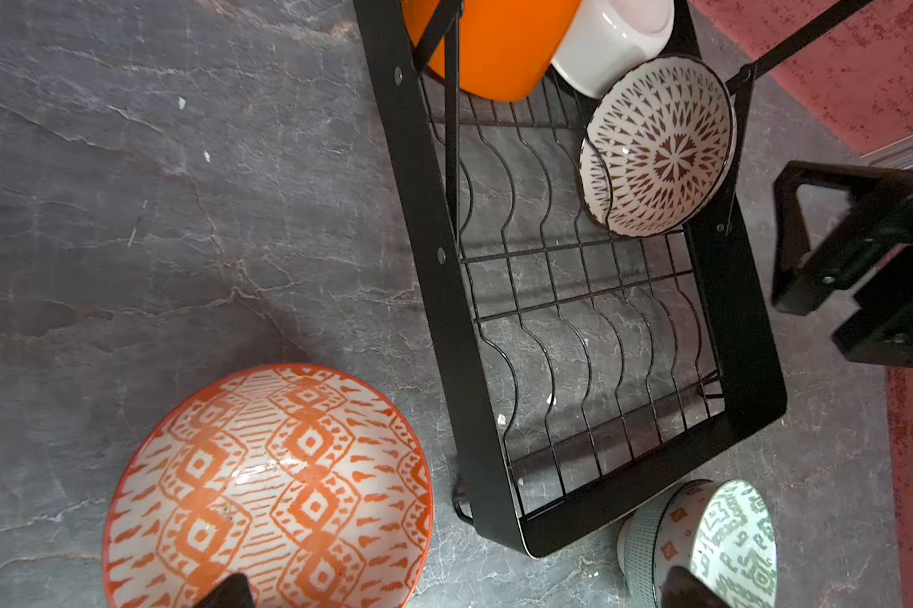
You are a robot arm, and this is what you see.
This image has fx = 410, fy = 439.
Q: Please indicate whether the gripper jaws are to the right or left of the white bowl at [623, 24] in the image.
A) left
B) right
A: A
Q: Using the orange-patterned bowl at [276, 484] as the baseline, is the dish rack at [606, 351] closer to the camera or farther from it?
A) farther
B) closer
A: A
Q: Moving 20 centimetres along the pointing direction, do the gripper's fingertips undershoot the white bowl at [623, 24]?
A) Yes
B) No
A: A
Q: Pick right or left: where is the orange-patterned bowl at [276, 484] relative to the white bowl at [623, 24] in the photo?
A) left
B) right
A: A
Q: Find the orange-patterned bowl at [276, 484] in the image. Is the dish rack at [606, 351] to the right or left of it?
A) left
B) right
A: B
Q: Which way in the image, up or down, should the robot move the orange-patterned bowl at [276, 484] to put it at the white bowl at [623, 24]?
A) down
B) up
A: B
